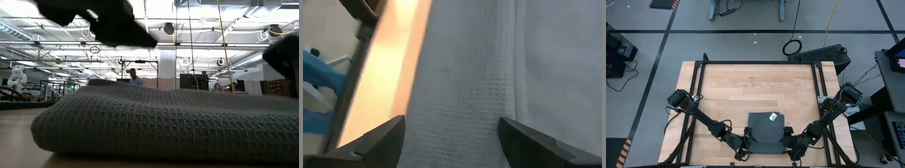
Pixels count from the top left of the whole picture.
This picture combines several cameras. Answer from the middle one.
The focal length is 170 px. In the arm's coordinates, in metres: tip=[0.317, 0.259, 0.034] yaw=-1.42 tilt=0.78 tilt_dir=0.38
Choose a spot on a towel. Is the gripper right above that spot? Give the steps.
Towel: at (468, 92)
Where the gripper would land: (455, 123)
Gap right in the picture ~ 0.010 m
Gap up in the picture ~ 0.023 m
Picture right, in the arm's axes = (cos(yaw), sin(yaw)) = (cos(-1.42), sin(-1.42)) = (0.150, -0.989)
Picture up, in the arm's axes = (-sin(yaw), cos(yaw)) = (0.989, 0.150)
Move = gap right * picture right + gap up * picture up = 0.010 * (0.150, -0.989) + 0.023 * (0.989, 0.150) = (0.024, -0.006) m
Goal = tip + move = (0.317, 0.259) + (0.024, -0.006) = (0.341, 0.253) m
Length of the move = sqrt(0.024**2 + (-0.006)**2) = 0.025 m
Lined up (within 0.02 m)? 0.025 >= 0.02, so no
